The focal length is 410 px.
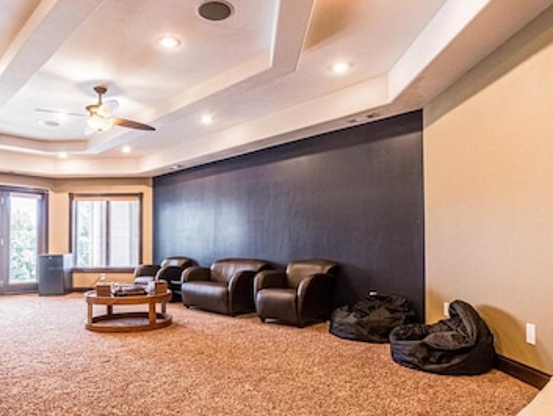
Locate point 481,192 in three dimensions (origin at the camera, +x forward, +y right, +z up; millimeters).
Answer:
(3648, 1638, 99)

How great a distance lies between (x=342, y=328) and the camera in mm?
4256

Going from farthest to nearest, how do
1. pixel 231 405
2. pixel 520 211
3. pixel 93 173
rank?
pixel 93 173 → pixel 520 211 → pixel 231 405

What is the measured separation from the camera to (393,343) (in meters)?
3.45

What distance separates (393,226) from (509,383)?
7.24 feet

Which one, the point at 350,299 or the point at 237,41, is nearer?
the point at 237,41

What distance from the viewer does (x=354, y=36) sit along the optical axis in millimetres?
3824

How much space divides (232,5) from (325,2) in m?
0.68

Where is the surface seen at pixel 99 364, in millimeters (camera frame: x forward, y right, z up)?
(2971, -1413, -1250)

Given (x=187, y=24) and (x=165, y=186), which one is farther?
(x=165, y=186)

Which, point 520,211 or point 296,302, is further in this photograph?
point 296,302

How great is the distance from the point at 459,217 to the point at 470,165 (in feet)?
1.51

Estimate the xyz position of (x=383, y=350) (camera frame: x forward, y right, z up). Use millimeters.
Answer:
(3790, 945, -1321)

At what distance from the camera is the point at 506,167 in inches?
133

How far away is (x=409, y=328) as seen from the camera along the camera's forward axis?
12.3ft

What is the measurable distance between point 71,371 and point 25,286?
228 inches

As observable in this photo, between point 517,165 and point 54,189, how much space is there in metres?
7.95

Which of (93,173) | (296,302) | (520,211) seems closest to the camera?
(520,211)

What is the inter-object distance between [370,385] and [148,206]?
260 inches

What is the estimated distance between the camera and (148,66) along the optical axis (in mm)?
4148

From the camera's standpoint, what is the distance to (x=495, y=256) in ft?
11.2

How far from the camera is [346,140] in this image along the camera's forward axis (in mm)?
5484

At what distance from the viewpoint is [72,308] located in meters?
5.78
